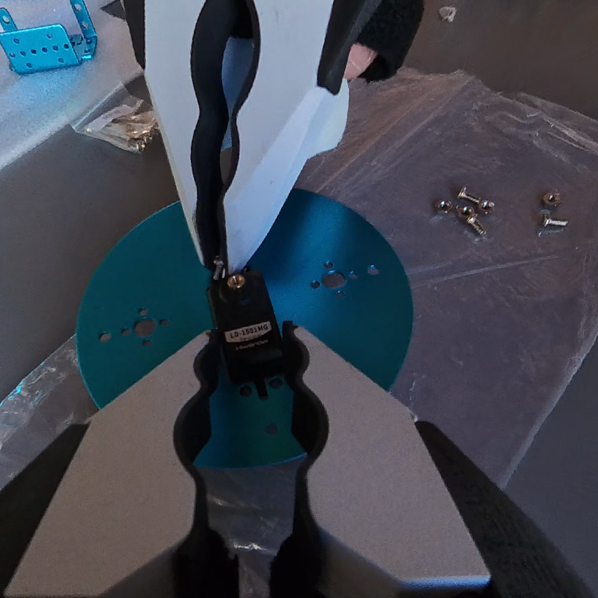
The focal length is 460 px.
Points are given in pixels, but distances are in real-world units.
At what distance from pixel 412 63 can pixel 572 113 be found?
0.09 metres

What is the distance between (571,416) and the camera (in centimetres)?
17.1

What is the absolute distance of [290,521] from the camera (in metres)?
0.15

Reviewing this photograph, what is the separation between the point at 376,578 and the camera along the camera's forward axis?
0.06 m

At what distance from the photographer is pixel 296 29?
139mm

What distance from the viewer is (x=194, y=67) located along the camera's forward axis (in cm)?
15.2

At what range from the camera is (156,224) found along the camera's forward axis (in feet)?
0.63

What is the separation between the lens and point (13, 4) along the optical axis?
0.34 m

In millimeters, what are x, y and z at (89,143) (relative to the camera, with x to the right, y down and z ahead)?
(-125, -87, 279)

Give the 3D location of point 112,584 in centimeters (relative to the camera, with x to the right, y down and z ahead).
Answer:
(-2.6, 4.0, 5.6)

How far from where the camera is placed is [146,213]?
24.2 cm

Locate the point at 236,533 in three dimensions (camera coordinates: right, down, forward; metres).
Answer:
(-0.023, 0.082, 0.147)

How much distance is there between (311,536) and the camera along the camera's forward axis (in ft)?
0.22
